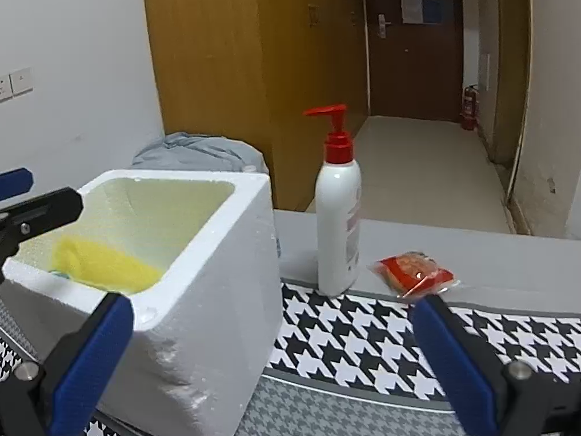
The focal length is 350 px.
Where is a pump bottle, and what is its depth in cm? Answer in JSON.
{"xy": [336, 225], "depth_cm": 33.0}
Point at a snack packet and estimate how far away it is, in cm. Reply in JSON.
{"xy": [413, 274], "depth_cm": 35.1}
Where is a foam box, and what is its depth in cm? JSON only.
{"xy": [179, 298], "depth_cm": 15.9}
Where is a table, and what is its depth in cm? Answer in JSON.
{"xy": [385, 401], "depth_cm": 24.6}
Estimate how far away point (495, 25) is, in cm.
208.7
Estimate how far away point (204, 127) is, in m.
1.615
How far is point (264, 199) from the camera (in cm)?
26.6
